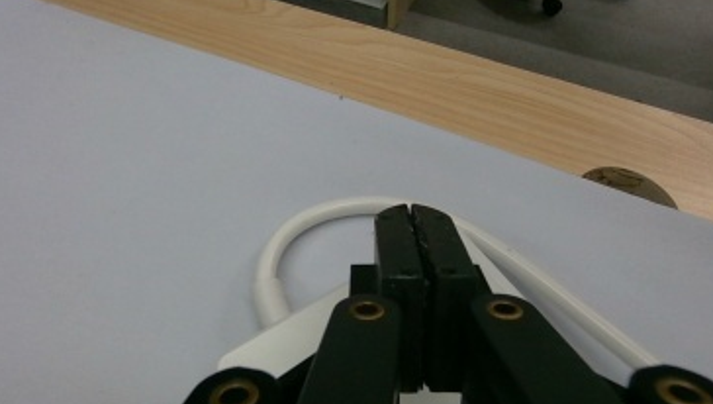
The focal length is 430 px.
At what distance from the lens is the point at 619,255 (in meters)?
0.161

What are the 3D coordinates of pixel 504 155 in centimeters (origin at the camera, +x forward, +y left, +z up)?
(19.3, -6.8, 2.1)

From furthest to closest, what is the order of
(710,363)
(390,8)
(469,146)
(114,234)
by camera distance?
(390,8) > (469,146) > (114,234) > (710,363)

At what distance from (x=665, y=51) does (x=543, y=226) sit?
159.8cm

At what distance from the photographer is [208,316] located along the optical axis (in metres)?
0.146

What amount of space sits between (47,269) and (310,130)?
116 millimetres

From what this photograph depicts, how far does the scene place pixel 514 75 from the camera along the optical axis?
264 millimetres

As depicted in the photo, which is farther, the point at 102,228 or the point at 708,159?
the point at 708,159

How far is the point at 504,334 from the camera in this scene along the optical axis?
61mm

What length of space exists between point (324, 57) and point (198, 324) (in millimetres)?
186

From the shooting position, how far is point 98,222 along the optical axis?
0.555 ft

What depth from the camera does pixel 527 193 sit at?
179 mm

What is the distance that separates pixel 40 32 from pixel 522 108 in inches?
10.94

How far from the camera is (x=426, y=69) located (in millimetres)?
266

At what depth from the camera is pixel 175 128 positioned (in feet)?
0.662

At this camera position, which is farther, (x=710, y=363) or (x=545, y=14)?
(x=545, y=14)

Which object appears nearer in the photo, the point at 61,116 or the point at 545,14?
the point at 61,116

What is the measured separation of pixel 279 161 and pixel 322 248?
0.160 ft

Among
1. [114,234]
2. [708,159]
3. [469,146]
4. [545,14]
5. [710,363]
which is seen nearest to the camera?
[710,363]

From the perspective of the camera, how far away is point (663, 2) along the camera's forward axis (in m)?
1.550

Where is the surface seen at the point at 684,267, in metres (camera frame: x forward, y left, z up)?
(0.158, -0.127, -0.025)

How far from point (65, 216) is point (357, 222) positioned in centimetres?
11.5

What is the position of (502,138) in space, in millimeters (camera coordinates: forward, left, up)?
(231, -80, 35)
